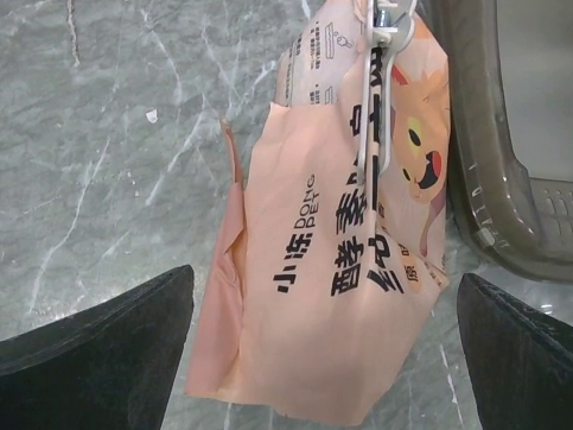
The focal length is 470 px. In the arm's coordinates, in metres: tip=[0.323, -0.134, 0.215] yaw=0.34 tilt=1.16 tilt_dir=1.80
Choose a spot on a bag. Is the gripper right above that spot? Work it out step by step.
Bag: at (326, 280)
Where the gripper would land: (298, 297)
Error right in the image ≈ 0.010 m
Error up in the image ≈ 0.007 m
Image right, in the arm's axes = (cos(yaw), sin(yaw)) = (cos(0.34), sin(0.34)) = (0.943, 0.333)
Image up, in the arm's axes = (-sin(yaw), cos(yaw)) = (-0.333, 0.943)
Move = error right × image right + error up × image up = 0.010 × (0.943, 0.333) + 0.007 × (-0.333, 0.943) = (0.007, 0.010) m
Target = tip + move = (0.323, -0.134) + (0.007, 0.010) = (0.330, -0.124) m
Length of the move = √(0.007² + 0.010²) = 0.012 m
Lined up (within 0.02 m)? 0.012 < 0.02, so yes
